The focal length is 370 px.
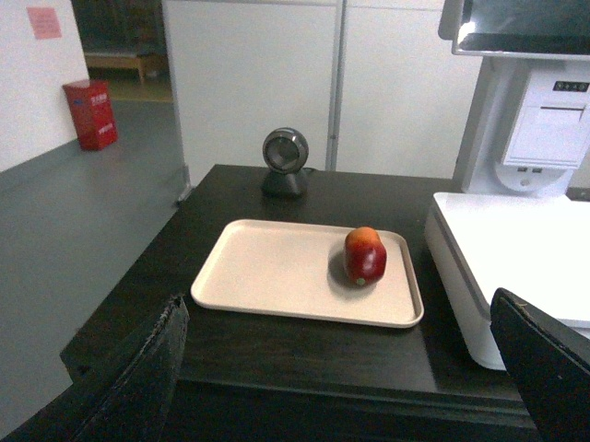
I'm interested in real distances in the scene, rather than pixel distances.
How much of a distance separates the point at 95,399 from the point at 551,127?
675mm

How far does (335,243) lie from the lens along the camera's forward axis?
1.992ft

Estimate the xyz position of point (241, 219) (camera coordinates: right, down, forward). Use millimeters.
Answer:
(-112, -18, 670)

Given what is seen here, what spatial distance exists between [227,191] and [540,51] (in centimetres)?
57.0

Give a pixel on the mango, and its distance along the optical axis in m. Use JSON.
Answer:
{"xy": [365, 255], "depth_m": 0.493}

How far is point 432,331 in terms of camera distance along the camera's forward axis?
1.468 ft

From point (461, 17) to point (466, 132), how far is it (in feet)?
0.734

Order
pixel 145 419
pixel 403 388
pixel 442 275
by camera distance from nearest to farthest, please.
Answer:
pixel 145 419 < pixel 403 388 < pixel 442 275

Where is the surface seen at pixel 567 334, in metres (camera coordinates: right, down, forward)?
(0.057, 0.023, 0.079)

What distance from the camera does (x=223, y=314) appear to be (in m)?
0.464

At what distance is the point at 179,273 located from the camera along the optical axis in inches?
20.84

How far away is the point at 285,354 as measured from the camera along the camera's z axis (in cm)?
41.3

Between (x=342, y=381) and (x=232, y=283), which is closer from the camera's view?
(x=342, y=381)

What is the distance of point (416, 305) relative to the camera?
1.569 feet

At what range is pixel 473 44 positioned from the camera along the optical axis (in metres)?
0.503

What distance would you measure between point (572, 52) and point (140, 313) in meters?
0.662

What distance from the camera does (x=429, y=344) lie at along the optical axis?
0.429m

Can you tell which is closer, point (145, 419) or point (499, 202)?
point (145, 419)
